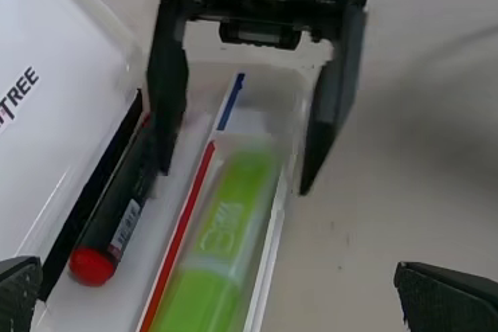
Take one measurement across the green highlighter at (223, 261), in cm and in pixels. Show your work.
Actual size ≈ 2.5 cm
Opposite edges: (189, 247), (248, 271)
Apparent size = sqrt((248 - 189)^2 + (271 - 247)^2) = 64 px
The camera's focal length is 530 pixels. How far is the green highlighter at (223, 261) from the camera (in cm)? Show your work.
Distance from the camera = focal length * actual size / apparent size = 530 * 2.5 / 64 = 20.7 cm
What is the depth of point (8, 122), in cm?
22.6
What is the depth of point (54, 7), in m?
0.263
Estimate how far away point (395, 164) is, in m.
0.245
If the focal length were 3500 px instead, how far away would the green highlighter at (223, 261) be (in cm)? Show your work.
Distance from the camera = focal length * actual size / apparent size = 3500 * 2.5 / 64 = 136.7 cm
